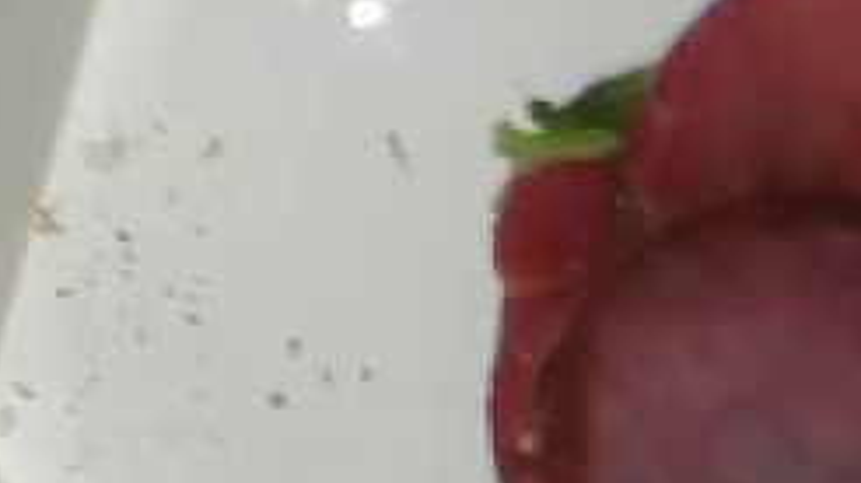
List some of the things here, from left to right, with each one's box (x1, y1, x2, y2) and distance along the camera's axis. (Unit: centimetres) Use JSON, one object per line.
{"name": "red tomato slice", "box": [494, 161, 630, 301], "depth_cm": 18.4}
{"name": "green lettuce leaf", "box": [494, 66, 651, 172], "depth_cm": 18.4}

